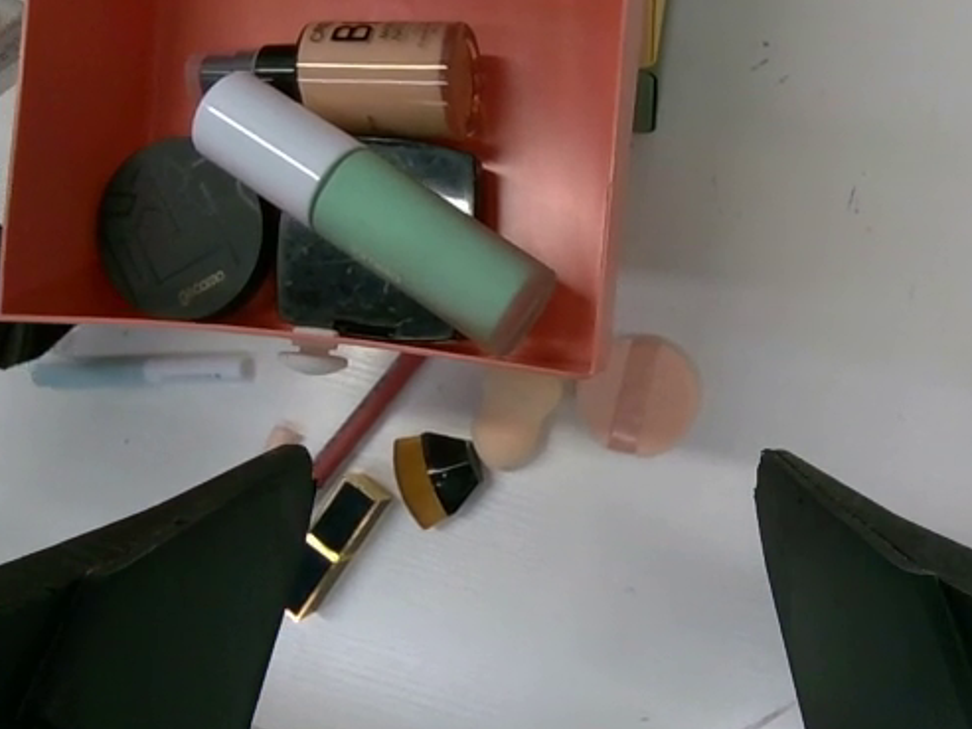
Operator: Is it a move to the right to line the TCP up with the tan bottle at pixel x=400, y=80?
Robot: No
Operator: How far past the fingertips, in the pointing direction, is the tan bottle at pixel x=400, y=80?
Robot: 0.138m
